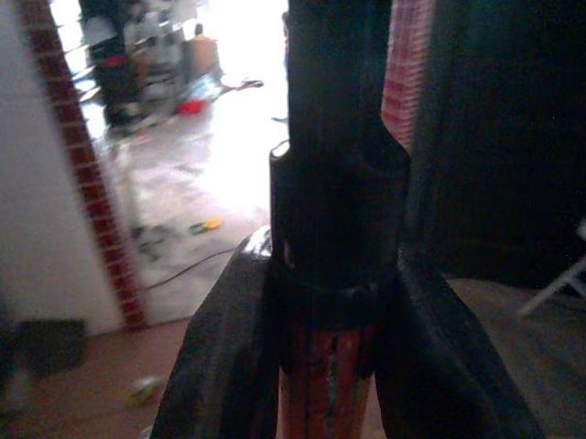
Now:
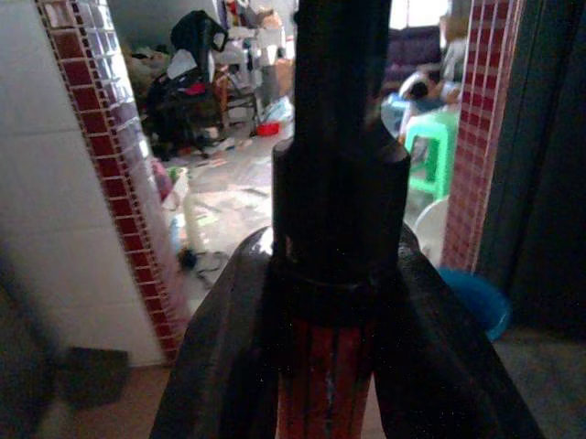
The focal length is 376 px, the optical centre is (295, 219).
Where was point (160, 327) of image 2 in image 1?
[121, 293]
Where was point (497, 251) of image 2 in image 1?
[410, 208]
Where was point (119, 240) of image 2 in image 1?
[81, 208]
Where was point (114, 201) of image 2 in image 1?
[78, 171]
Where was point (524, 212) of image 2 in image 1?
[429, 175]
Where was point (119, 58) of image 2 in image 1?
[74, 29]
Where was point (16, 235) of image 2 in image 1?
out of view
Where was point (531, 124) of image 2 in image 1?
[434, 104]
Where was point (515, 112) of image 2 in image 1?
[423, 94]
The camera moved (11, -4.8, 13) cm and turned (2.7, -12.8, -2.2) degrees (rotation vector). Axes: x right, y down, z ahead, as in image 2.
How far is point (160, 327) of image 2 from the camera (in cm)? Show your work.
In image 1: (121, 293)
Lens distortion: small
Corrected for the turn = (121, 293) rotated by (-2.7, 12.8, 2.2) degrees = (211, 301)
Shift in x = 211 - 160 = 51 px
Pixels from centre = 211 - 295 = -84 px
Depth = (focal length · move right - pixels from centre · move ahead) / shift = (376 · 11 - (-84) · 13) / 51 = (4136 - (-1092)) / 51 = 5228 / 51 = 102.5 cm
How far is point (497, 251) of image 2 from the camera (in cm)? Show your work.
In image 1: (410, 208)
Lens distortion: small
Corrected for the turn = (410, 208) rotated by (-2.7, 12.8, 2.2) degrees = (510, 232)
Shift in y = 232 - 251 = -19 px
Pixels from centre = 232 - 219 = 13 px
Depth = (focal length · move down - pixels from centre · move ahead) / shift = (376 · (-4.8) - 13 · 13) / (-19) = (-1804.8 - 169) / (-19) = -1973.8 / (-19) = 103.9 cm
